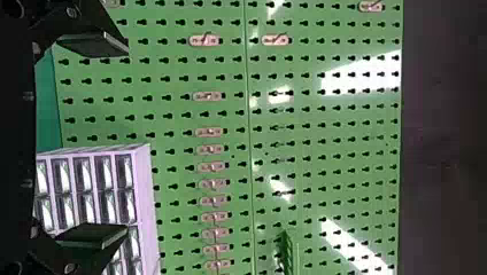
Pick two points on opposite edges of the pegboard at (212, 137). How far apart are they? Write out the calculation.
Actual size ≈ 98.7 cm
Edge pixels: (63, 137), (399, 137)
Apparent size = 399 - 63 = 336 px
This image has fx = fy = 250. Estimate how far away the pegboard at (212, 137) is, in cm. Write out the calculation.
Distance from the camera = focal length · actual size / apparent size = 250 · 98.7 / 336 = 73.4 cm
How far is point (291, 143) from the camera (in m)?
0.758
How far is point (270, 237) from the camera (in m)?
0.759
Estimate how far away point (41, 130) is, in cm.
56.9
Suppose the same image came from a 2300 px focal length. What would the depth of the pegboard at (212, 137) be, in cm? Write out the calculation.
Distance from the camera = focal length · actual size / apparent size = 2300 · 98.7 / 336 = 675.6 cm
